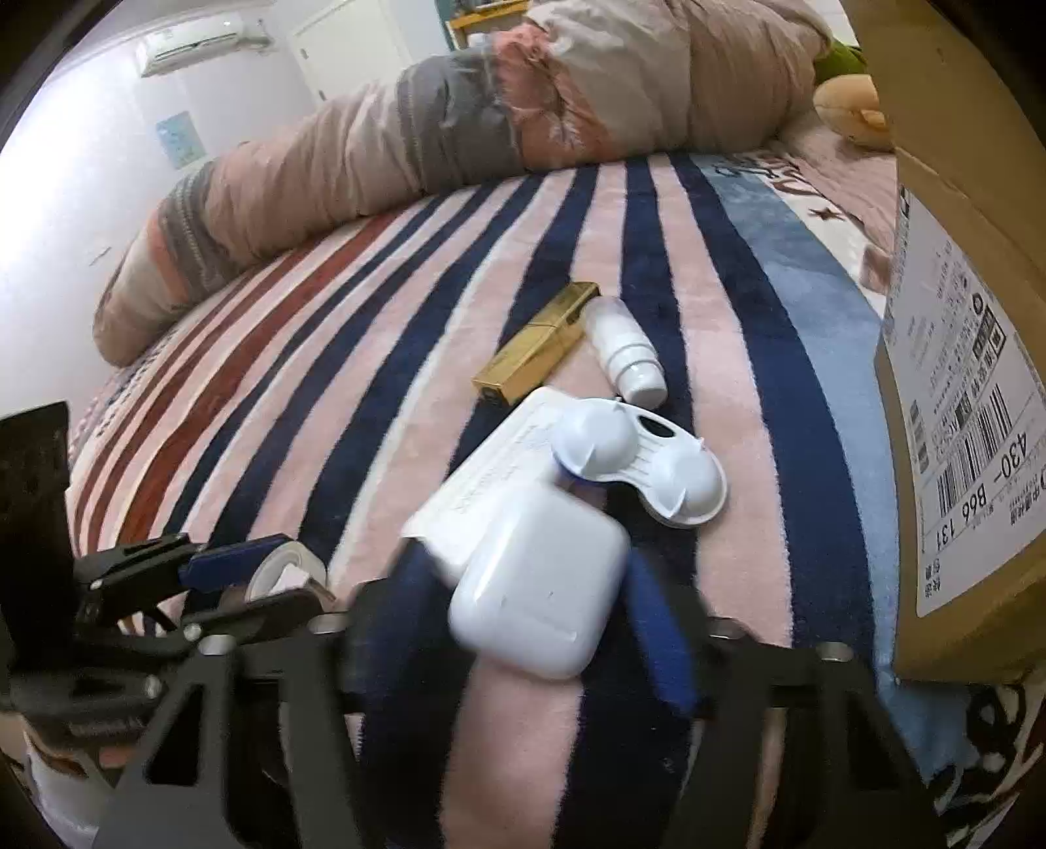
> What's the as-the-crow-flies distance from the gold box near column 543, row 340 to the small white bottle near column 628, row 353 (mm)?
about 45 millimeters
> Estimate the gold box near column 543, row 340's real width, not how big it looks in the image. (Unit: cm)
about 2.7 centimeters
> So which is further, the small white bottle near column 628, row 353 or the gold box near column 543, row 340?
the gold box
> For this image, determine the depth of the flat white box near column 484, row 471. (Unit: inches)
about 5.5 inches
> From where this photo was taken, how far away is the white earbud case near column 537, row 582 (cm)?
about 10.1 centimeters
